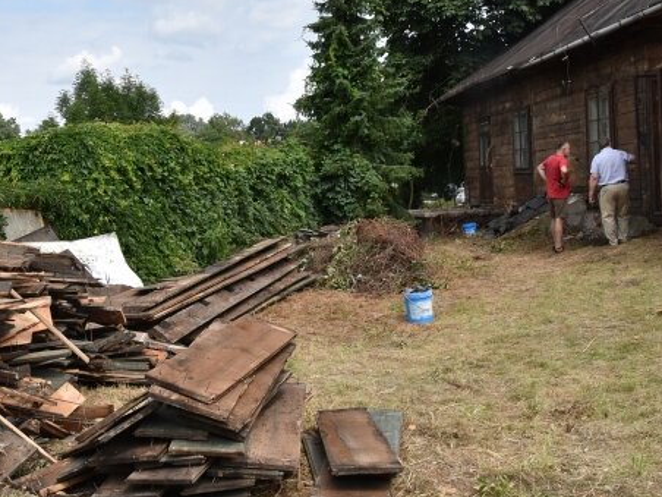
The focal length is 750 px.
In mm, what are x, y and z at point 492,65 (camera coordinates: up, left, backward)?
(4697, -4107, -19400)

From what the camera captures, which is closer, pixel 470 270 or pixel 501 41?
pixel 470 270

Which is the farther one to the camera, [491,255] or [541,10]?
[541,10]

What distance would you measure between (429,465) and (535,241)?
35.0 feet

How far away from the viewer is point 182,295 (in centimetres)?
886

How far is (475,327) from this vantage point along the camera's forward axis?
8677mm

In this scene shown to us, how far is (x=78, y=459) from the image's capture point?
173 inches

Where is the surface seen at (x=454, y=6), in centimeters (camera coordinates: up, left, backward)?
(678, -344, -2104)

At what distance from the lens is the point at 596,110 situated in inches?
583

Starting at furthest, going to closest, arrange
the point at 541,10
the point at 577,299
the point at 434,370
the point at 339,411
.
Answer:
the point at 541,10 > the point at 577,299 > the point at 434,370 > the point at 339,411

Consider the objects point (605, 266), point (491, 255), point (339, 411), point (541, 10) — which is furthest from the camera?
point (541, 10)

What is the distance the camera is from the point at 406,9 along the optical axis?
21424mm

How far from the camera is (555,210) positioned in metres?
13.3

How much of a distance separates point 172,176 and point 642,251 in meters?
7.30

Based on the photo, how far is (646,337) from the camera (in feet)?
24.0

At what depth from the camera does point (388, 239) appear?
11.6m

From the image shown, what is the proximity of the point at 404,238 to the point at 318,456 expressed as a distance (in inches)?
292

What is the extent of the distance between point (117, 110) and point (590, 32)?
26.9 metres

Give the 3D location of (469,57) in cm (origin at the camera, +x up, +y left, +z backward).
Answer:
(566, -407, -2242)

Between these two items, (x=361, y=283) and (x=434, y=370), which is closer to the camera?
(x=434, y=370)

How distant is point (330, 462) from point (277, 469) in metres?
0.29

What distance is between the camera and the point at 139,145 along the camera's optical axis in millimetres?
11708

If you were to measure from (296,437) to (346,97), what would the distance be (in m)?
12.8
